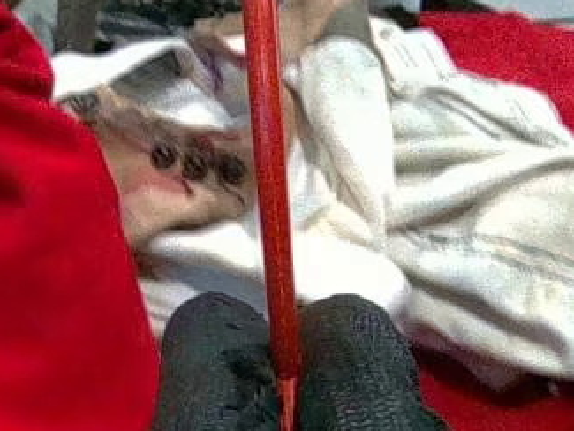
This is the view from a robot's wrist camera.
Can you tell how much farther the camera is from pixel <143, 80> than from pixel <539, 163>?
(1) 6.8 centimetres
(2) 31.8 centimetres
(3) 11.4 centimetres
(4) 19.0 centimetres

1

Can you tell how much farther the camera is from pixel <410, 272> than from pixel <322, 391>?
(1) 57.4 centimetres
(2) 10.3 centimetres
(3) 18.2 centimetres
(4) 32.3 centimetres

3

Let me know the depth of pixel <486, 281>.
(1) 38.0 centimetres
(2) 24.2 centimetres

2

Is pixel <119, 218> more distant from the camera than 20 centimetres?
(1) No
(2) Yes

2

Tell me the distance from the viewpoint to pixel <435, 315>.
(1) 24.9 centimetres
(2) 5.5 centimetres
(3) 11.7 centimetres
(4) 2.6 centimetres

1

